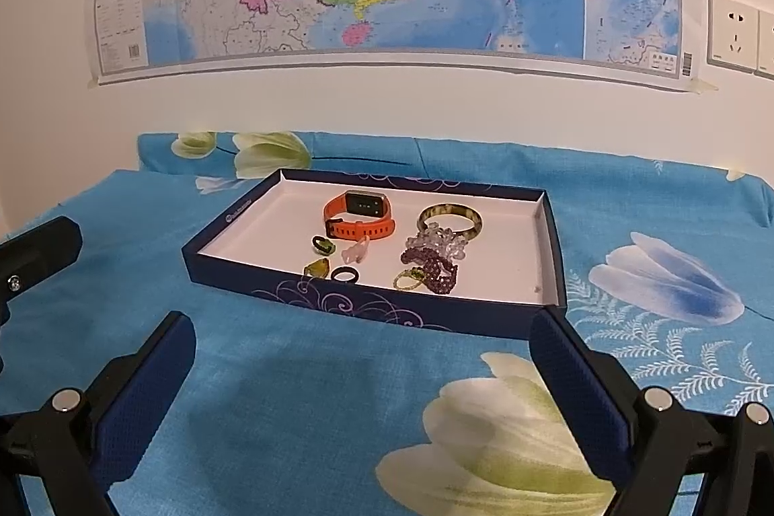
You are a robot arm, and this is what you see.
To pick up the orange watch, how wide is it across?
6.8 cm
camera to the orange watch distance pls
42.4 cm
Checking: how far is the jewelry-filled box located at (483, 245) from the blue flowered cloth located at (325, 457)?
24.0 cm
